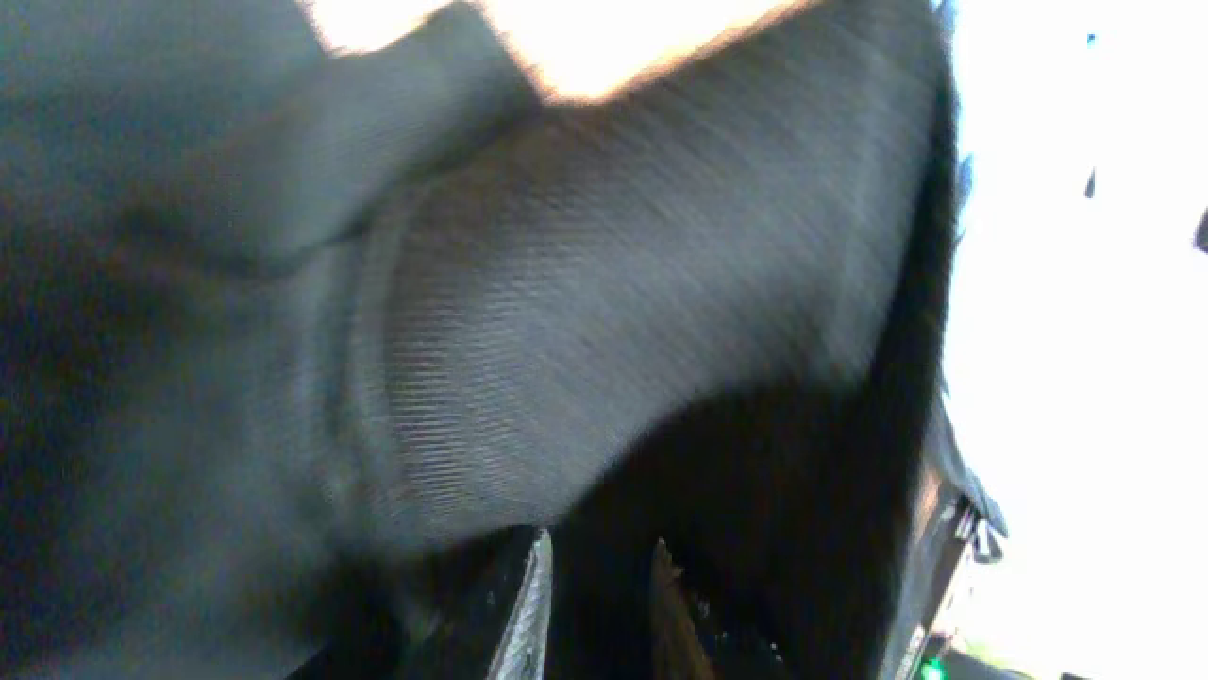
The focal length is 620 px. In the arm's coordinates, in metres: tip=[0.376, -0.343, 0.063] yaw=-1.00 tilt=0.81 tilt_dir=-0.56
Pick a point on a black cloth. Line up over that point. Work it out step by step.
Black cloth: at (404, 303)
Where the gripper would land: (470, 488)
Error right in the image: about -0.006 m
Error up in the image: about 0.037 m
Image right, in the arm's axes = (cos(yaw), sin(yaw)) = (cos(-1.00), sin(-1.00)) = (0.540, -0.841)
Image up, in the arm's axes = (-sin(yaw), cos(yaw)) = (0.841, 0.540)
Move = error right * image right + error up * image up = -0.006 * (0.540, -0.841) + 0.037 * (0.841, 0.540) = (0.028, 0.025) m
Target = tip + move = (0.376, -0.343) + (0.028, 0.025) = (0.404, -0.318) m
Length of the move = sqrt(0.028^2 + 0.025^2) = 0.038 m
Lined up already (within 0.02 m)? 0.038 >= 0.02, so no
